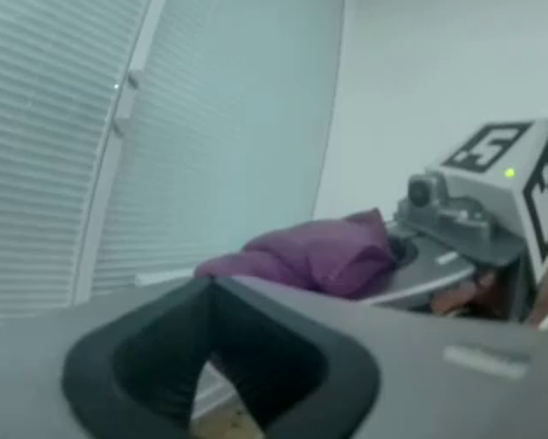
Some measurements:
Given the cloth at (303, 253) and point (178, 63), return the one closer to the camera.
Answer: the cloth at (303, 253)
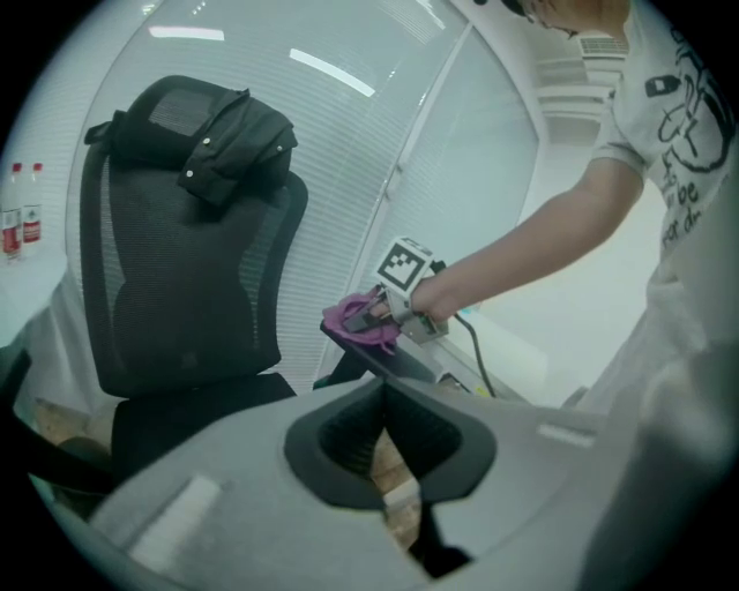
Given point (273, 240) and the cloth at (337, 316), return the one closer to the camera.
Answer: the cloth at (337, 316)
